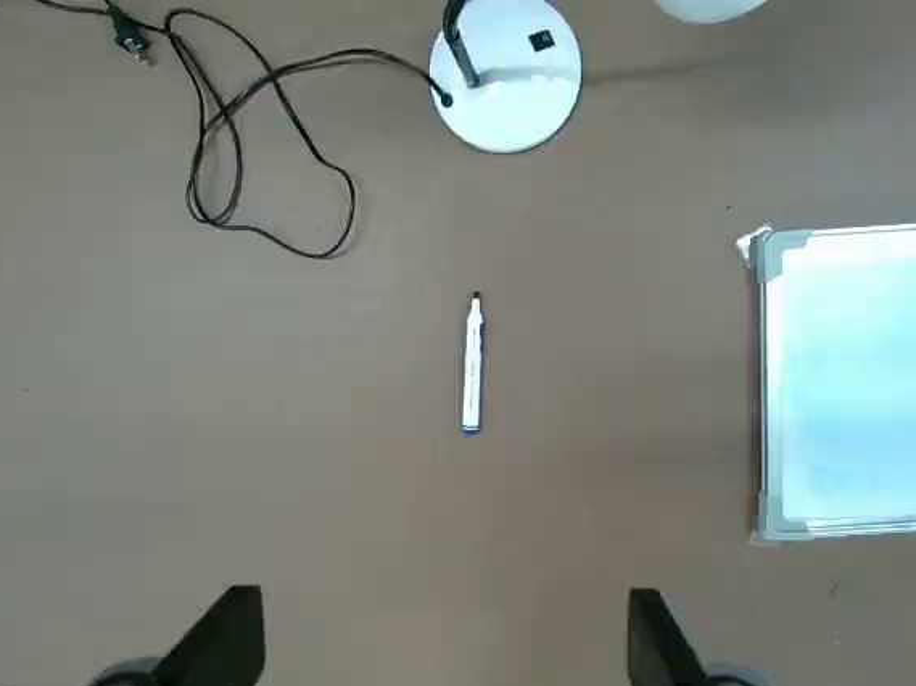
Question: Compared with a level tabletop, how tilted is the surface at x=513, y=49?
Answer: 4°.

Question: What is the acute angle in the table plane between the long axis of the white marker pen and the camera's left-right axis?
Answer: 88°.

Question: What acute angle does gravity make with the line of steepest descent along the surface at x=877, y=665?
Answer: 90°.

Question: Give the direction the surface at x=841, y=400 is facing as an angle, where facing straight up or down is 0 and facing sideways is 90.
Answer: 1°.

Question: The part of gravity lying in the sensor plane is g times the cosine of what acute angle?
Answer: 85°.

